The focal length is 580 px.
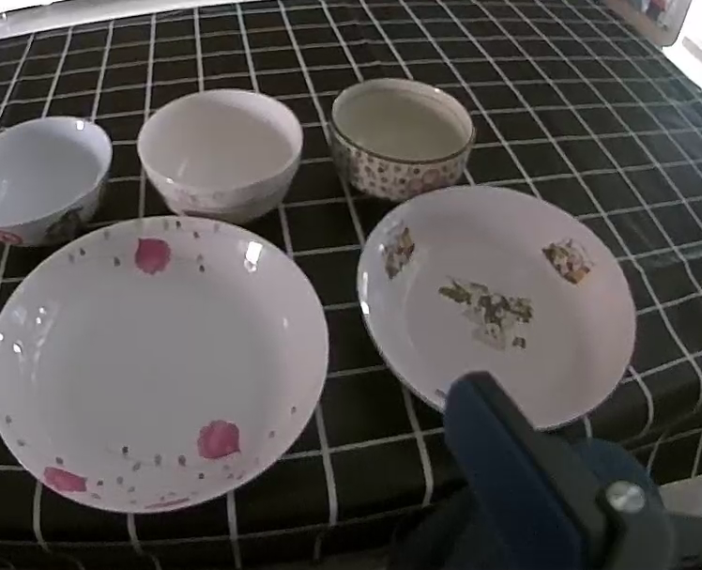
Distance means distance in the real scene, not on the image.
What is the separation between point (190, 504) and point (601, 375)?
0.23m

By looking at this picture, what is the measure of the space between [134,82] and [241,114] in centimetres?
18.5

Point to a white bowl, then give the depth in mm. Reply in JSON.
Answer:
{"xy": [220, 153], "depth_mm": 397}

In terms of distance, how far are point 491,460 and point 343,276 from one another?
0.934ft

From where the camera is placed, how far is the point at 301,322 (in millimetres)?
318

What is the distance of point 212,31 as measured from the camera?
58.3 cm

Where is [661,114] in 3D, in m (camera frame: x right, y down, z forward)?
(0.354, -0.167, 0.550)

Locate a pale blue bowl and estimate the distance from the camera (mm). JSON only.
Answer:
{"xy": [35, 177], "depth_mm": 371}

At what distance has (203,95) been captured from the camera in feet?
1.31

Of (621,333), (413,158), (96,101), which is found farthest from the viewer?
(96,101)

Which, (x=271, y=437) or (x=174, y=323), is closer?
(x=271, y=437)

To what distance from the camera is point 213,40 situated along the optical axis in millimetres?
569

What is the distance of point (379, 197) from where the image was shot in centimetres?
39.5

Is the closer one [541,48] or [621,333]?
[621,333]

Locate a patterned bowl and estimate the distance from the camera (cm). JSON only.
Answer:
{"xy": [403, 148], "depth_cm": 40.5}

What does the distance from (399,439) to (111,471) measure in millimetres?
152

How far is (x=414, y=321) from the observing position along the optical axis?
0.35 meters

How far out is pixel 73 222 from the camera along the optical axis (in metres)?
0.34

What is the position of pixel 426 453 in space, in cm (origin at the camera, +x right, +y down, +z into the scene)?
(4.4, 9.1, 30.3)

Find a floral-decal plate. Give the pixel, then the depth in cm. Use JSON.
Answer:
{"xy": [495, 313], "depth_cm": 35.8}

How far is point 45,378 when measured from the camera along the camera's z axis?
28.7 centimetres

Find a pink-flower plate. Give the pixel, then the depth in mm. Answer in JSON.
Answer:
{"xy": [157, 360], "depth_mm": 314}
